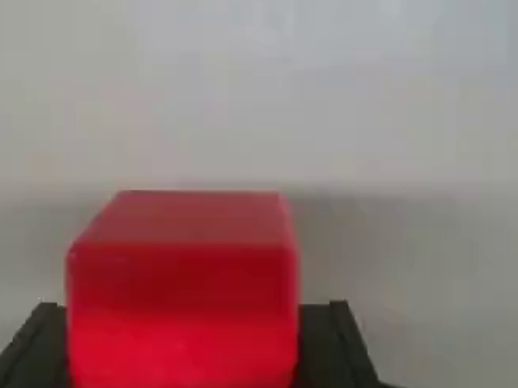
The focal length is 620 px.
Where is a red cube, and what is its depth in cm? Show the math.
Pixel: (181, 277)
Endpoints: (70, 325), (297, 325)
Size in the image = 297 - 70 = 227 px
Real size ≈ 4.3 cm
Distance from the camera = focal length × real size / size in the image = 620 × 4.3 / 227 = 11.7 cm
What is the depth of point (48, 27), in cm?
22.0
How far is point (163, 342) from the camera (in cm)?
11.6
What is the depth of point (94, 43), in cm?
22.0
